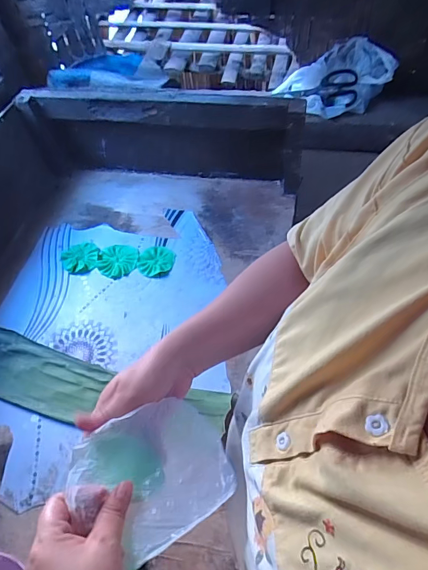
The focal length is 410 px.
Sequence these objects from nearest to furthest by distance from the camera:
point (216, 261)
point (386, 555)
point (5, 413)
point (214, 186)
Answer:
point (386, 555)
point (5, 413)
point (216, 261)
point (214, 186)

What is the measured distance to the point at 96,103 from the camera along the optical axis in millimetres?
775

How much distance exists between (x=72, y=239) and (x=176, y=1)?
0.689 m

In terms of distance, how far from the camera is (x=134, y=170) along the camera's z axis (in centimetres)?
90.1

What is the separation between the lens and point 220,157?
815 millimetres

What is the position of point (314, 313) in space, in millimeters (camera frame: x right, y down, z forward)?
(74, 21, 297)

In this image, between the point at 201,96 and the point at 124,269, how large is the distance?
337 mm

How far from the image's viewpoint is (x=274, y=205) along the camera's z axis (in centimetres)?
81.2

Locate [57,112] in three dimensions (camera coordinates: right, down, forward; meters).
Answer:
(-0.302, -0.332, 0.805)

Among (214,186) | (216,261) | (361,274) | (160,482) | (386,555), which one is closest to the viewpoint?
(386,555)

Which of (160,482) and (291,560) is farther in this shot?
(160,482)

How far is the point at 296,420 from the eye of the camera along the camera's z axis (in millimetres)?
281

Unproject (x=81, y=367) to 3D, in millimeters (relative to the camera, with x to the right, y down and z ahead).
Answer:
(-211, 132, 651)

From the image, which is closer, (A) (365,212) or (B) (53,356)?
(A) (365,212)

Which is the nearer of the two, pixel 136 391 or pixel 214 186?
pixel 136 391

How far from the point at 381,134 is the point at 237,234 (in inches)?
13.73

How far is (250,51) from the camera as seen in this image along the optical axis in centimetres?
90.6

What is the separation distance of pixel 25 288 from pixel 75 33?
555mm

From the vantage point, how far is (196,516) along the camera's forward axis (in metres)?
0.325

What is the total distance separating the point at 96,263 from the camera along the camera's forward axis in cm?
77.1

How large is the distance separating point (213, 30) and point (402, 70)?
442 mm

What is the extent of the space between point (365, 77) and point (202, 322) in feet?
2.059

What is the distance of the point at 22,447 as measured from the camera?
59.2 centimetres
